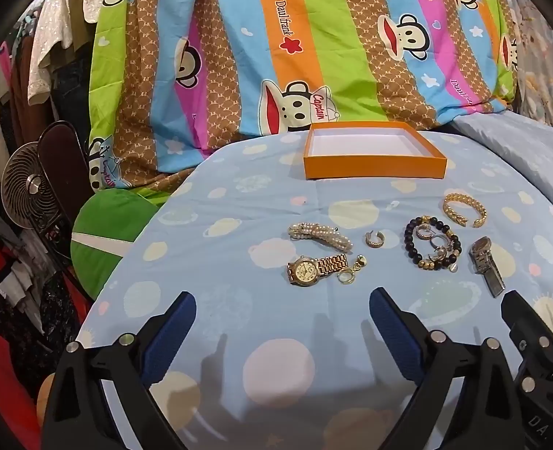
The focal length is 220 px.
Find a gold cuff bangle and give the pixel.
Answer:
(463, 209)

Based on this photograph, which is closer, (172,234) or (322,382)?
(322,382)

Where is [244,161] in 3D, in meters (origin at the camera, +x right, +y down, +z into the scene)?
(-0.059, -0.117, 0.400)

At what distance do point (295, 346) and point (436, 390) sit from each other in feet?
0.342

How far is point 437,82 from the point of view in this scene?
453mm

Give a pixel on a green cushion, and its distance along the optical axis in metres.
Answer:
(106, 242), 0.398 metres

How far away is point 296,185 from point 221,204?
10.4 cm

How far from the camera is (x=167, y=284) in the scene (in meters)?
0.196

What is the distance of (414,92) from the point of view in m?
0.473

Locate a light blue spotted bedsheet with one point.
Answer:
[223,274]

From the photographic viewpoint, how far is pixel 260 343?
5.42 inches

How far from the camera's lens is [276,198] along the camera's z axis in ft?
0.917

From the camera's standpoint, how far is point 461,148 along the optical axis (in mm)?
326

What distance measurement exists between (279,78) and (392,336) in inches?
24.26

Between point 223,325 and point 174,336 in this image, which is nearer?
point 174,336

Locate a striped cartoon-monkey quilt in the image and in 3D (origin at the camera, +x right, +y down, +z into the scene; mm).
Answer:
(281, 74), at (11, -407, 508)

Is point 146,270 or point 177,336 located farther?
point 146,270

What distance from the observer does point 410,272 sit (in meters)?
0.156

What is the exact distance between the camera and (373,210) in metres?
0.224

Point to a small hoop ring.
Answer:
[373,239]

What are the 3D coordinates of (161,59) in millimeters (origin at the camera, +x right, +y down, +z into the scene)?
(-311, -444, 420)

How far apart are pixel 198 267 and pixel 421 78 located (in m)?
0.759

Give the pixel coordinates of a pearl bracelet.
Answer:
(319, 235)
